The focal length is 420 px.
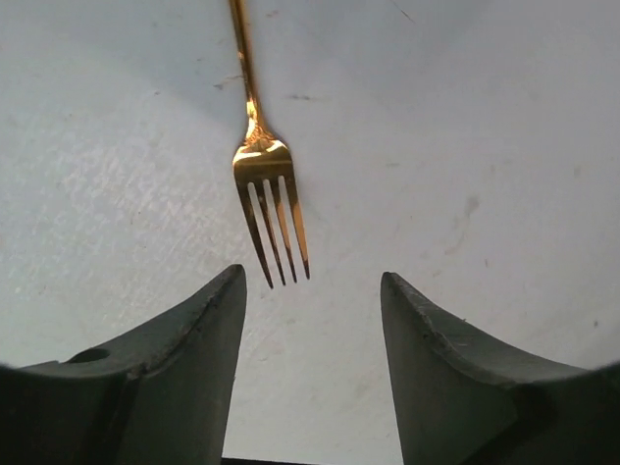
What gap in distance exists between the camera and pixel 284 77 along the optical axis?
16.9 cm

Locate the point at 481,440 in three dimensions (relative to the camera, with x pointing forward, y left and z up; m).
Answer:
(0.062, -0.025, -0.031)

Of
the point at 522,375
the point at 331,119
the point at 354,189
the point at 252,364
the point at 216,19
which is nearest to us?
the point at 522,375

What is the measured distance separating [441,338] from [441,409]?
0.01 m

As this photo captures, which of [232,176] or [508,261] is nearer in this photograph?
[232,176]

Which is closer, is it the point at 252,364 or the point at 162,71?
the point at 162,71

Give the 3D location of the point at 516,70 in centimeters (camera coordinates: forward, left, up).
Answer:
(19.7, -9.8, 7.7)

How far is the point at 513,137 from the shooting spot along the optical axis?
0.22 metres

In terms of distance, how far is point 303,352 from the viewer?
0.915 ft

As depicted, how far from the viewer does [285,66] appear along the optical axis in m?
0.17

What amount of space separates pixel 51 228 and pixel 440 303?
9.20 inches

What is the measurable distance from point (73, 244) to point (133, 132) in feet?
0.20

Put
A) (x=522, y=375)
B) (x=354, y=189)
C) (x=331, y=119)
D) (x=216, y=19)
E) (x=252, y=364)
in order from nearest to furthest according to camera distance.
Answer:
(x=522, y=375)
(x=216, y=19)
(x=331, y=119)
(x=354, y=189)
(x=252, y=364)

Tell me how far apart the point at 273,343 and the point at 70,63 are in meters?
0.18

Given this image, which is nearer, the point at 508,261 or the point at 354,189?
the point at 354,189

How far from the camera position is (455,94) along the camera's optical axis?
0.643 ft

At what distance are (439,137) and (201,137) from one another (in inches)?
4.50

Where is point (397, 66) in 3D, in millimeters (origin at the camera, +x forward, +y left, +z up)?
(180, -38, 71)

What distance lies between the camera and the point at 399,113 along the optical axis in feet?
0.64

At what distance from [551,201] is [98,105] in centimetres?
25.3

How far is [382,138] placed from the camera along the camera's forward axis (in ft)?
0.65

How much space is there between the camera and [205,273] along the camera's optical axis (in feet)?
0.71

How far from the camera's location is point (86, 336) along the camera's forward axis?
0.22 m
